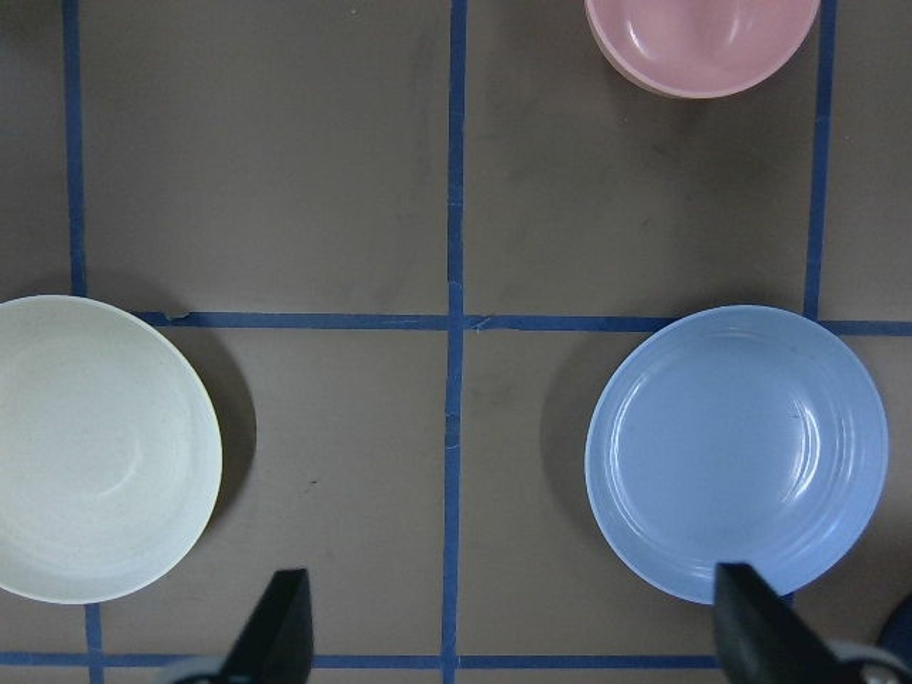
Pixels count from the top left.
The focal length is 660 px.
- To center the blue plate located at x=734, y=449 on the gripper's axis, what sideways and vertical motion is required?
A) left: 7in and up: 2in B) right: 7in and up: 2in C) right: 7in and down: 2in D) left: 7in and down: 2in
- C
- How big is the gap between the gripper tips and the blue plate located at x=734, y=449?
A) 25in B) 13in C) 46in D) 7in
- B
